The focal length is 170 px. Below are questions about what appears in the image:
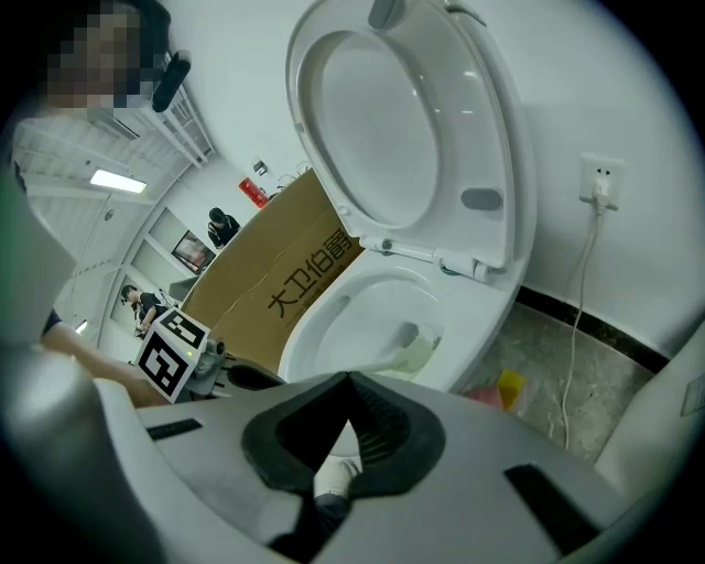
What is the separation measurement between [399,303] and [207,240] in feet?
12.663

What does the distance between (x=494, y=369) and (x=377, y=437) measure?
1.727 ft

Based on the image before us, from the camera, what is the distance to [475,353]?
162 millimetres

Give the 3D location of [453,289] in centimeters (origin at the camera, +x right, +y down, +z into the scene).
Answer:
(15.2, 0.4, 23.1)

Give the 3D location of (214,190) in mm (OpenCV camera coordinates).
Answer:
(-2633, -1827, 2345)

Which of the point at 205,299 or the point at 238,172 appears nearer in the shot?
the point at 205,299

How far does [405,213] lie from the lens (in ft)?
0.754

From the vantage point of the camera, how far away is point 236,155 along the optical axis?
1.617 m

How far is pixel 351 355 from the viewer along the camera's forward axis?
41.7 centimetres

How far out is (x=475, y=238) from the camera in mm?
159

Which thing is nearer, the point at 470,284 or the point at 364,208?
the point at 470,284

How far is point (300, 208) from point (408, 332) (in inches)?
18.19

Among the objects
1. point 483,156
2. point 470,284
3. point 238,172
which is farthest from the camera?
point 238,172

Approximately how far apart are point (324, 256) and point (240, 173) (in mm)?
3239

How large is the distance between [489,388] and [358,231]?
56.4 centimetres

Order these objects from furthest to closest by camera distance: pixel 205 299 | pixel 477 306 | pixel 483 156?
pixel 205 299 → pixel 477 306 → pixel 483 156

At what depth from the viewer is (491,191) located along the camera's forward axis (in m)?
0.106

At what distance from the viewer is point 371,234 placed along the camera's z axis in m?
0.365

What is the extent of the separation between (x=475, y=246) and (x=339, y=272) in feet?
1.406

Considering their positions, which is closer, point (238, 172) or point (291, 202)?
point (291, 202)

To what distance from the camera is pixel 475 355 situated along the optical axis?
162mm

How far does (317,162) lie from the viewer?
296mm

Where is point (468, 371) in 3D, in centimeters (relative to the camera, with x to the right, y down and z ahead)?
(14.3, 10.6, 16.8)
